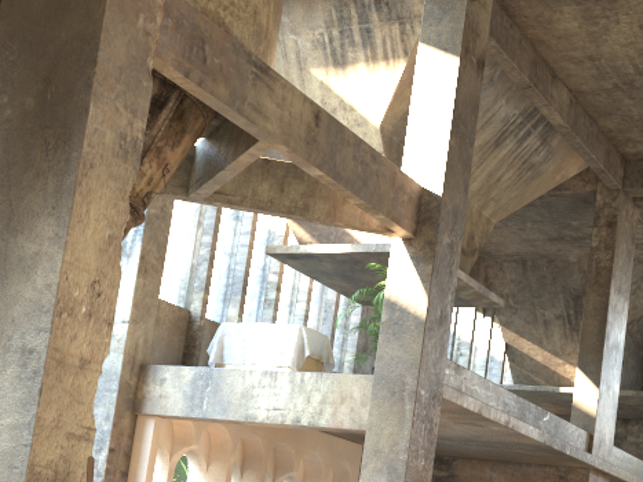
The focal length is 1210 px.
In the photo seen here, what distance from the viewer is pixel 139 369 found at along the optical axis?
56.0 ft

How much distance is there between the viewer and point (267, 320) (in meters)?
19.9

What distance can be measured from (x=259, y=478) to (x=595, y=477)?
594 cm

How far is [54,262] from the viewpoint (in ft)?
27.6

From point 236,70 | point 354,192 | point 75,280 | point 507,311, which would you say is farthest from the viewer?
point 507,311

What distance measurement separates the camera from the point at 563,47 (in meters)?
18.0

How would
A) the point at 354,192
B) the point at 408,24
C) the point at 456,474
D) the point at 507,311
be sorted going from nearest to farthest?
the point at 354,192, the point at 408,24, the point at 456,474, the point at 507,311

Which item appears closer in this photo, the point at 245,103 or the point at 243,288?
the point at 245,103

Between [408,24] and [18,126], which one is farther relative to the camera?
[408,24]

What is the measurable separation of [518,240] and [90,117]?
58.9 ft

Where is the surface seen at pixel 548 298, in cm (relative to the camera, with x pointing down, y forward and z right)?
(130, 2725, 507)

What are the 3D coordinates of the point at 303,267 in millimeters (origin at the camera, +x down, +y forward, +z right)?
(439, 19259, -287)

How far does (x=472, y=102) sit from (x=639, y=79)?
4053mm

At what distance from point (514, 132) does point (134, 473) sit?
8148 mm

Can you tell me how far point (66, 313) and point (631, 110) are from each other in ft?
44.2

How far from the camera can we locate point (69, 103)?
8759 mm

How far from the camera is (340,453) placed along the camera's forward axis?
21.3 meters

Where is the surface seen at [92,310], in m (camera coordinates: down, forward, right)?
(0.50, 8.60, -1.63)

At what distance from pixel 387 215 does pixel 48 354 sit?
6789 mm

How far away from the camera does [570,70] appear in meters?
18.7

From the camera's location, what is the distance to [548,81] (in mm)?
18616

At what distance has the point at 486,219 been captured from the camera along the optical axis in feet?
68.7

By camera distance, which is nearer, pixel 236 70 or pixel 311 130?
pixel 236 70
